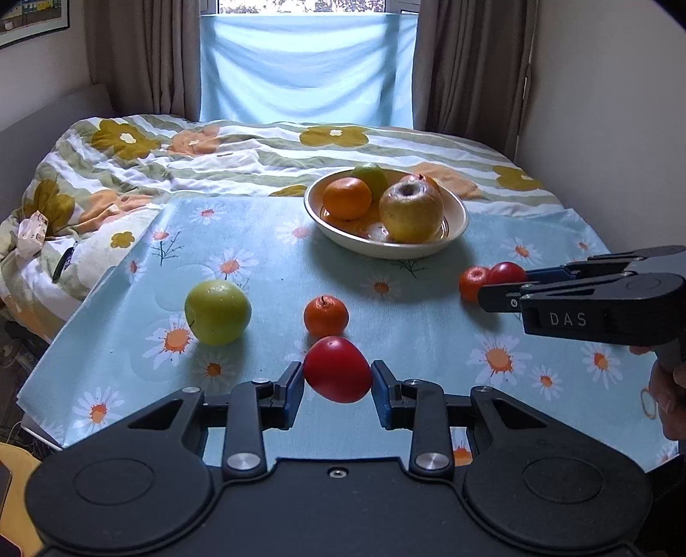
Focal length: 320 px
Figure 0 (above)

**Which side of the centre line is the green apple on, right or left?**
Left.

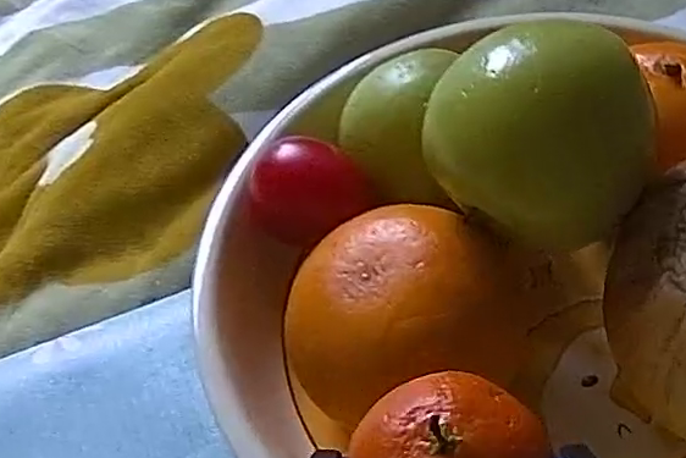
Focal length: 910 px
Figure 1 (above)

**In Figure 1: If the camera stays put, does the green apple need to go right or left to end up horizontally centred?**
Left.

